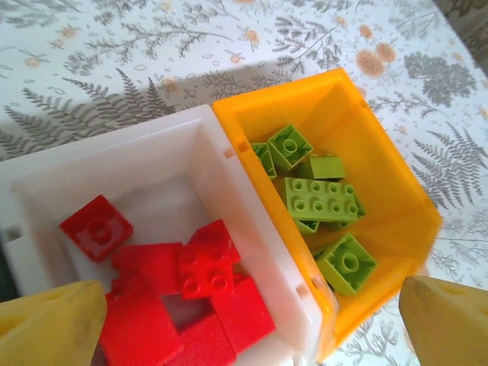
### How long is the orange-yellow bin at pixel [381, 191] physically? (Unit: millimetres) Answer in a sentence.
End to end, the orange-yellow bin at pixel [381, 191] spans about 175 millimeters.

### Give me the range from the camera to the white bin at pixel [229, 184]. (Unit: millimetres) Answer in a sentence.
The camera is separated from the white bin at pixel [229, 184] by 176 millimeters.

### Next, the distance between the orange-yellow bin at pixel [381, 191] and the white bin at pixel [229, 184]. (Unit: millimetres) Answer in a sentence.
The segment joining the orange-yellow bin at pixel [381, 191] and the white bin at pixel [229, 184] has a length of 133 millimeters.

